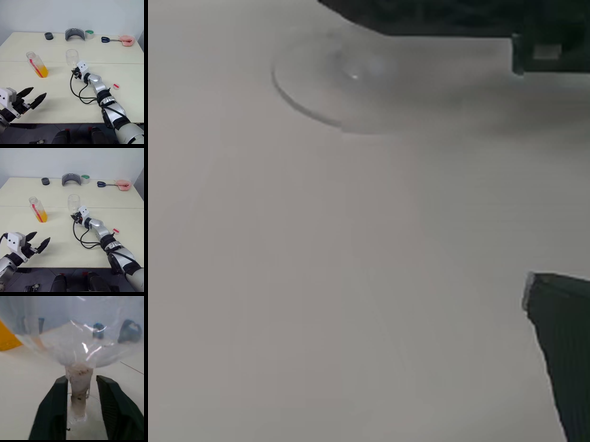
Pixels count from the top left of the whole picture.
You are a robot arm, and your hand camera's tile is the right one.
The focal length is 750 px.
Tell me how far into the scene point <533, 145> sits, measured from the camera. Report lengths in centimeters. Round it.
Estimated at 29cm.
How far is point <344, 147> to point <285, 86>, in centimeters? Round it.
4cm
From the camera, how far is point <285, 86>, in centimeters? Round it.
I'd estimate 29cm.
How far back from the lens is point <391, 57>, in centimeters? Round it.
Approximately 32cm.
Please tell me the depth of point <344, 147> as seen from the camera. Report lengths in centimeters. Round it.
Looks like 27cm.
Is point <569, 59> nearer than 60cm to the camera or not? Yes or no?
Yes
